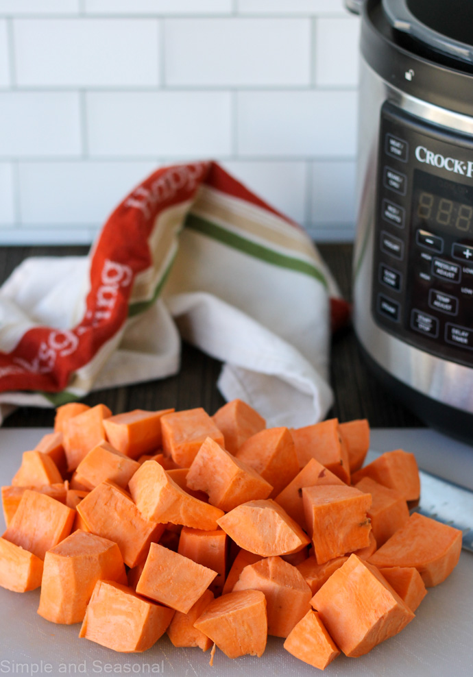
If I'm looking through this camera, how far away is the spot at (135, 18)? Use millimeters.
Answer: 1168 mm
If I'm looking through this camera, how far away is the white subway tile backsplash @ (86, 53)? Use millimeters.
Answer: 1183 mm
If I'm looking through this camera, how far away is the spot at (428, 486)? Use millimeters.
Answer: 880 mm
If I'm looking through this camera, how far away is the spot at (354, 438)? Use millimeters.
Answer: 870 mm
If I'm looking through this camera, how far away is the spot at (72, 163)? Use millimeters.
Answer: 1239 mm
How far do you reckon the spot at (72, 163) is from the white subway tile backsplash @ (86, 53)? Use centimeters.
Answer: 12.3 cm
